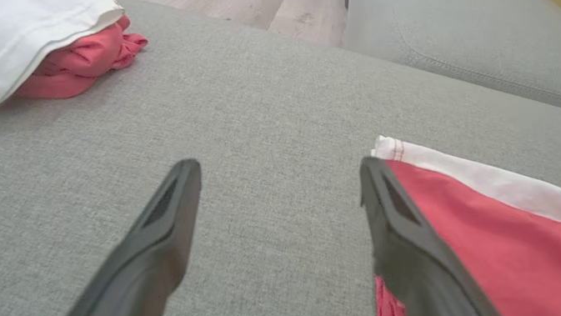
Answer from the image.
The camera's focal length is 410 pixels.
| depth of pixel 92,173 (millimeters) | 239 |
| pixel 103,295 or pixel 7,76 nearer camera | pixel 103,295 |
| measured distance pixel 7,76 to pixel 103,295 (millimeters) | 238 |
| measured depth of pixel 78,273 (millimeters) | 197 |
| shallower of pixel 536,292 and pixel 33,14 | pixel 536,292 |
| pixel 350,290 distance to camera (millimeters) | 216 |
